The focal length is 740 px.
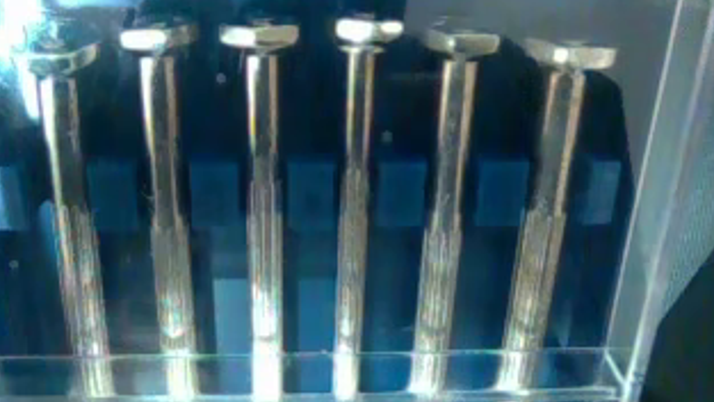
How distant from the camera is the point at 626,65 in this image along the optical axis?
67 millimetres

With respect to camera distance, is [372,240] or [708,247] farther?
[708,247]

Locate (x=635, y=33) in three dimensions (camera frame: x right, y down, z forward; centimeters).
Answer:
(2.4, -1.5, 6.7)

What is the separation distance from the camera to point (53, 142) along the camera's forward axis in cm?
6.3

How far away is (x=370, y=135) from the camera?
0.07 metres

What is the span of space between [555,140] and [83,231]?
0.04 m

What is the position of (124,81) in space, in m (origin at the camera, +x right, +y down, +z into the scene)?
(-0.021, -0.011, 0.063)

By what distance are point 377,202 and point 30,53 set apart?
0.110 ft

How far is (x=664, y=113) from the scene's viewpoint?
0.228 ft

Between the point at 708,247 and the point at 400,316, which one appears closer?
the point at 400,316

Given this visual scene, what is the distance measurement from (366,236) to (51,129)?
0.100 ft

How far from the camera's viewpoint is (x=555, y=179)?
0.230 feet

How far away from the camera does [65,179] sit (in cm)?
6.5

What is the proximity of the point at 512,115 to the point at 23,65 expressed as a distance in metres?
0.04

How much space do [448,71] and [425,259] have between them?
18mm

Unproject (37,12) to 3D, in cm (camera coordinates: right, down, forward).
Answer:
(-2.7, -1.6, 6.0)

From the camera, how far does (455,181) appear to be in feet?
0.23

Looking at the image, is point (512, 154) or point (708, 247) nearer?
point (512, 154)

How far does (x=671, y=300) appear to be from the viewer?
0.607 feet

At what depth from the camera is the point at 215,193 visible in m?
0.07
